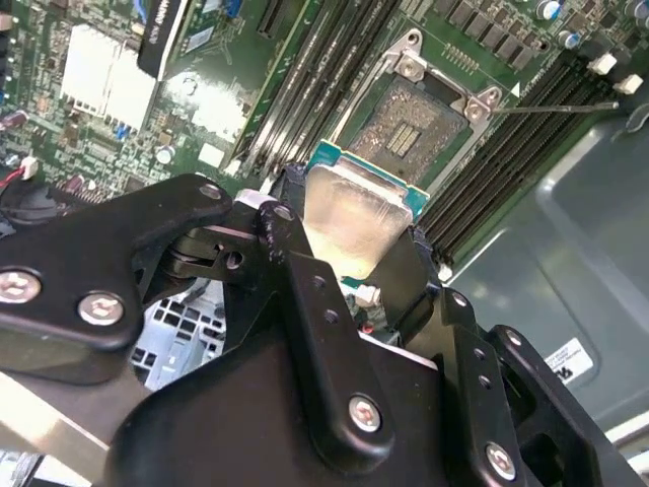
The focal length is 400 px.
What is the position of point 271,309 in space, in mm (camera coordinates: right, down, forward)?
(-11, 15, 90)

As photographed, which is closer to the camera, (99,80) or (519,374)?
(519,374)

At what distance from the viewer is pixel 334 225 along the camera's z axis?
14.9cm

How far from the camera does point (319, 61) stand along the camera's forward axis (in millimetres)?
213

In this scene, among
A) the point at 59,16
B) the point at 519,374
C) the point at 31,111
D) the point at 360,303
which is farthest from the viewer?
the point at 360,303

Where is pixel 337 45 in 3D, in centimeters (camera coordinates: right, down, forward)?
(0.8, -10.3, 20.9)

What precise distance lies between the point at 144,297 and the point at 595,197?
23.0cm

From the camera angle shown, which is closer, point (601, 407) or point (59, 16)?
point (601, 407)

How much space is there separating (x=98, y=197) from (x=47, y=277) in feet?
0.77

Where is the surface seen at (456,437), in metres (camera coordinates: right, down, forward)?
(0.024, 0.035, 0.070)

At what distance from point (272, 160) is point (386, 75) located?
0.268 ft

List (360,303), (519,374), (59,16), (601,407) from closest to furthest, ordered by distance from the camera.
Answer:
(519,374) < (601,407) < (59,16) < (360,303)

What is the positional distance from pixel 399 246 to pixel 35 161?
0.24 m

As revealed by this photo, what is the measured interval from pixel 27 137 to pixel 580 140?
33.3 cm

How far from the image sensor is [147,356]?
28.0 centimetres

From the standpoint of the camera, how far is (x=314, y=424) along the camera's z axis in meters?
0.06

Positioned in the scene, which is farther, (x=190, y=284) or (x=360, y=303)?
(x=360, y=303)

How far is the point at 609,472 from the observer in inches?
3.14

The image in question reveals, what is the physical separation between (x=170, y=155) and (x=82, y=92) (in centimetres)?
5.6

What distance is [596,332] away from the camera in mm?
181

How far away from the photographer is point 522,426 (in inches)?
3.75

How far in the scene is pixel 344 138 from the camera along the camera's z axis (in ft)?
0.78

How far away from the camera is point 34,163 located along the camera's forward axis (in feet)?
0.82
